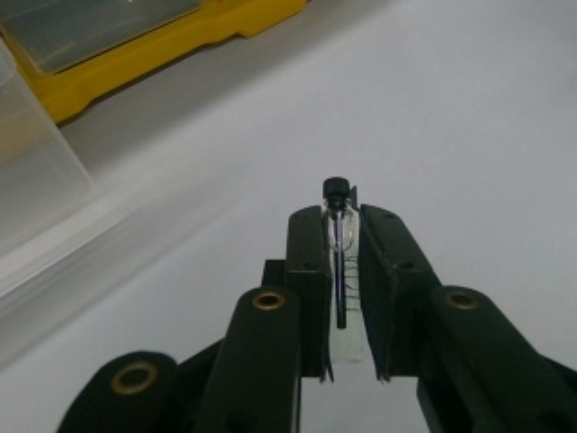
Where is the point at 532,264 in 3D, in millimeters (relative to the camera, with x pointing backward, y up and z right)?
(-179, -22, 115)

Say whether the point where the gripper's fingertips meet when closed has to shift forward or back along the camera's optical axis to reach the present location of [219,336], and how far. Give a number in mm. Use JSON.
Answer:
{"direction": "forward", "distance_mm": 49}

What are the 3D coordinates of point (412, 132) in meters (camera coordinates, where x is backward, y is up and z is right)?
(-0.222, 0.048, 0.071)

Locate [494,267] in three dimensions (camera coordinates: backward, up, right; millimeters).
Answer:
(-178, -24, 96)

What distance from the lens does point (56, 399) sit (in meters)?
0.151

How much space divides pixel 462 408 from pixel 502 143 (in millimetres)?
195

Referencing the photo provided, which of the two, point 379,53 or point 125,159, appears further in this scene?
point 379,53

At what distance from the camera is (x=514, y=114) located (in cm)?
23.0

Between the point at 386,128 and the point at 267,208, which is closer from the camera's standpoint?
the point at 267,208

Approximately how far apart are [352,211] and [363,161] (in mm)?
123

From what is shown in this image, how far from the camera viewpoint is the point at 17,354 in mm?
159

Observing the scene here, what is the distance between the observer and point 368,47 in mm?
262

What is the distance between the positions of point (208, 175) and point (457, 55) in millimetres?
186

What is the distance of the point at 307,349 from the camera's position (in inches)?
3.08

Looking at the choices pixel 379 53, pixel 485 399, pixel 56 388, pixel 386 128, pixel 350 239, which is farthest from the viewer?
pixel 379 53

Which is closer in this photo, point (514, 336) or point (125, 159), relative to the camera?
point (514, 336)

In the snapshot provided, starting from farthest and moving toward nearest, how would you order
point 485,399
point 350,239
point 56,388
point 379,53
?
point 379,53 → point 56,388 → point 350,239 → point 485,399

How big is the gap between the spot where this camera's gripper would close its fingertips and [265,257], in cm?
7.3

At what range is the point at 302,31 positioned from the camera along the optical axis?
0.889 feet

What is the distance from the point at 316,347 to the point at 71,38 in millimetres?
217

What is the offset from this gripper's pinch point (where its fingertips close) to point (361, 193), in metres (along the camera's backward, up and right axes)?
(-0.086, 0.019, 0.025)

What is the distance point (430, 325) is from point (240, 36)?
0.820 feet

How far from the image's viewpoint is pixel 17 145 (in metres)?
0.205

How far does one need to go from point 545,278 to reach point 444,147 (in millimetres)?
85

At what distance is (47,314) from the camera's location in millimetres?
168

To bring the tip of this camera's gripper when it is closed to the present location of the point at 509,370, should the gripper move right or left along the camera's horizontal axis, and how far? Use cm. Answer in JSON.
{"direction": "right", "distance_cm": 1.8}

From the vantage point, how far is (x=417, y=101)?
0.235 m
